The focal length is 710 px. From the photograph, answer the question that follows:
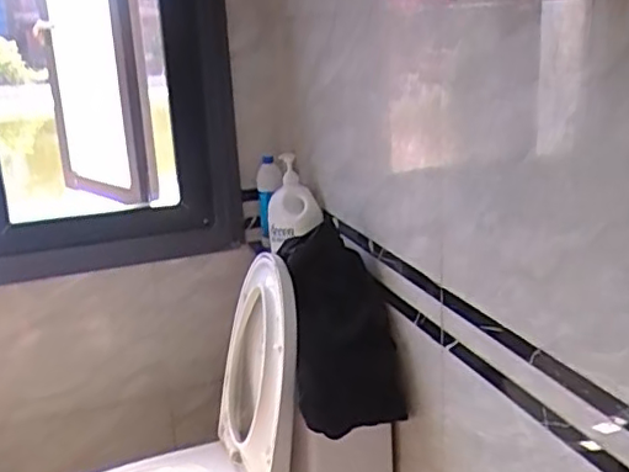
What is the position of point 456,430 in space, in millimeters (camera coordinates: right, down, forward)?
(216, 296, 1077)

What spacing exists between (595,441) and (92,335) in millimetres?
1268

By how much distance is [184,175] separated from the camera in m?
1.711

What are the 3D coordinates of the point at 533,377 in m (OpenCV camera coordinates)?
(0.271, 0.175, 0.874)

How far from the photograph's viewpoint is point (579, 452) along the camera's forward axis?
2.657 ft

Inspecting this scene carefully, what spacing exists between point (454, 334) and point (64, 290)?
1023 millimetres

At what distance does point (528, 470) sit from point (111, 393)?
44.21 inches

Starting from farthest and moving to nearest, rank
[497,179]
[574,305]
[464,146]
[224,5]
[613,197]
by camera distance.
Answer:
[224,5]
[464,146]
[497,179]
[574,305]
[613,197]

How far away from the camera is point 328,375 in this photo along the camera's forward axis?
1203 mm

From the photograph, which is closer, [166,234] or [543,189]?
[543,189]

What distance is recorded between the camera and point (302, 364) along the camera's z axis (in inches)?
46.85

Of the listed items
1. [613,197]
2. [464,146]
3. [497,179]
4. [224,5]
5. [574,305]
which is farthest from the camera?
[224,5]

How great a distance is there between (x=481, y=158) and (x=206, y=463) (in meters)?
0.893

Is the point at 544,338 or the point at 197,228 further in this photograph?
the point at 197,228

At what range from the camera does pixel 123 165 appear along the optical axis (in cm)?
179.9

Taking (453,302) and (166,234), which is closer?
(453,302)

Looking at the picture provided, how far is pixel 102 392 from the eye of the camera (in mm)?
1727

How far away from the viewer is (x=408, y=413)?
123.4 centimetres

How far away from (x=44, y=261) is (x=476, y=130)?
3.399 feet

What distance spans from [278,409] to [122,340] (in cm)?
62.7

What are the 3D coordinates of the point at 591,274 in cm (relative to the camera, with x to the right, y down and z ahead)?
(29.3, 4.0, 74.5)

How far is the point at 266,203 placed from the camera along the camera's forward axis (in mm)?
1632

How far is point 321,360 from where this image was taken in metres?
1.202
